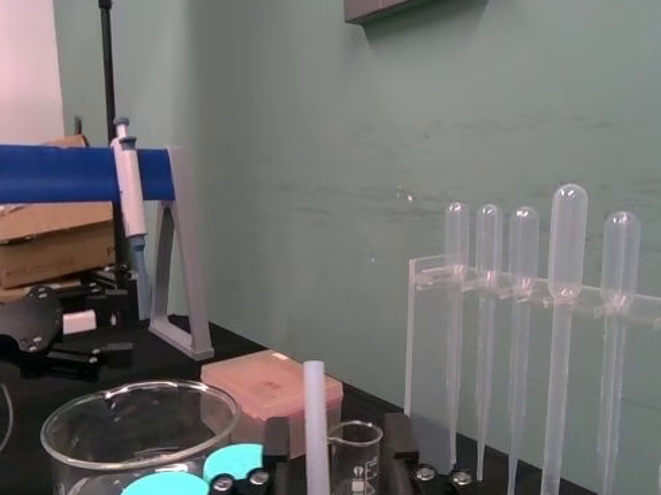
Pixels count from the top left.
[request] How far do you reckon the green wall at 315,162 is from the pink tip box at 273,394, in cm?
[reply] About 64.9 cm.
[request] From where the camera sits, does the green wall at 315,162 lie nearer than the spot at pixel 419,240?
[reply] Nope.
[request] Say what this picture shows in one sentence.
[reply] A gripper's view of a lab bench with glassware, a pink box, a pipette hanging on a stand and a clear rack of plastic droppers.
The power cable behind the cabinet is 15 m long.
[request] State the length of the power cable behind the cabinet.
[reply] The power cable behind the cabinet is 15 m long.
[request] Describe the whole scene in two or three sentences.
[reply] A black work surface runs along a grey-green wall, with a round glass dish, a small beaker and a pink lidded box near the front. A clear rack on the right holds five plastic transfer pipettes, and a blue and grey stand on the left holds a white and blue micropipette. Cardboard boxes and black equipment sit in the background on the left, and the dark gripper fingers with a pale upright rod between them are at the bottom.
